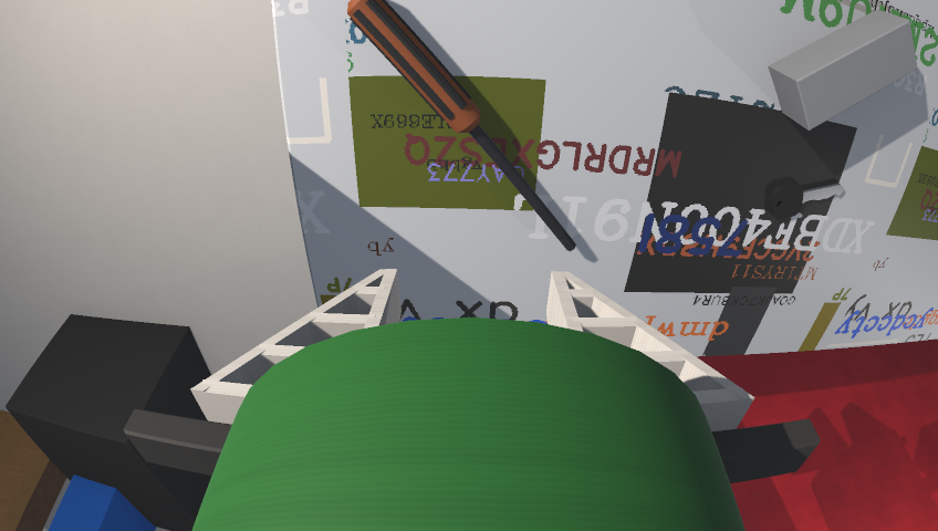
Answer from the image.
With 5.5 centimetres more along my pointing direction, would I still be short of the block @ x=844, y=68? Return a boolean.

True

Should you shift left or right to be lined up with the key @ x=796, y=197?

right

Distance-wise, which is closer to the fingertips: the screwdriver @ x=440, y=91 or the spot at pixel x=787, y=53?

screwdriver @ x=440, y=91

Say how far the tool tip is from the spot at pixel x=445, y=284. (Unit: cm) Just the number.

14.6

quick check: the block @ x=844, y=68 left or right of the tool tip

right

